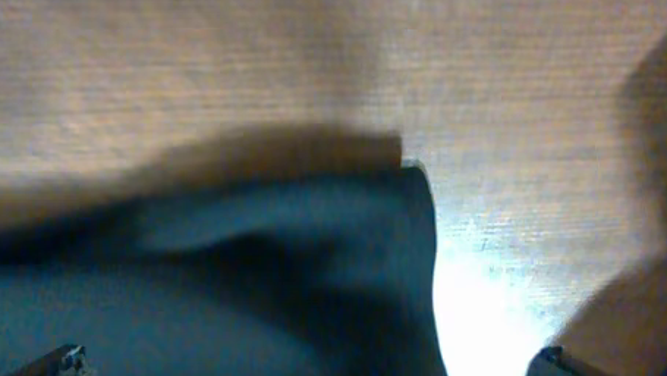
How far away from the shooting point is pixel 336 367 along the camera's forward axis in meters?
0.12

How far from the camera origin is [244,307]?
12.3 cm

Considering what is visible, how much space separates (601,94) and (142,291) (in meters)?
0.14

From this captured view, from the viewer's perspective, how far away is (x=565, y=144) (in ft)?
0.49

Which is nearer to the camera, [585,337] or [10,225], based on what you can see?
[10,225]

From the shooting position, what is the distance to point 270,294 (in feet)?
0.42

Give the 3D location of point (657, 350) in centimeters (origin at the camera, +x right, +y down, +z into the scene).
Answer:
(11.9, 5.9, 17.8)

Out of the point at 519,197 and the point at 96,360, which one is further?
the point at 519,197

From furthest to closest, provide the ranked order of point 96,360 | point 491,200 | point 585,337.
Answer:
point 585,337, point 491,200, point 96,360

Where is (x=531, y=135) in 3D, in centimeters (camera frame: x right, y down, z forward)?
(6.0, -1.6, 14.7)

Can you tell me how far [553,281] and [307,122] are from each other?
0.326ft

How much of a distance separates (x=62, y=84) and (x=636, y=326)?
0.20m

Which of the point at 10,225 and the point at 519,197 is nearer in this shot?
the point at 10,225

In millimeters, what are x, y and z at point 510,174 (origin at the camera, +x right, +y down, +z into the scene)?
(54, -4, 149)

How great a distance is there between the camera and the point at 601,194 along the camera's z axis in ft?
0.51

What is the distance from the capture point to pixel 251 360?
0.397ft

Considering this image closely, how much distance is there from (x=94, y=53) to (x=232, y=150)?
0.04 m

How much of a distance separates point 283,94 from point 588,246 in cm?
11.2

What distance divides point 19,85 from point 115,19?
0.102 feet

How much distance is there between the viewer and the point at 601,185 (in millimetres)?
155

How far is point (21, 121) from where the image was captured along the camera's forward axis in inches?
4.88

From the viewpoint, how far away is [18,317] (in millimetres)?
120

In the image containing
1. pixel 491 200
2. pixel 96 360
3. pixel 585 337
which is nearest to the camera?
pixel 96 360
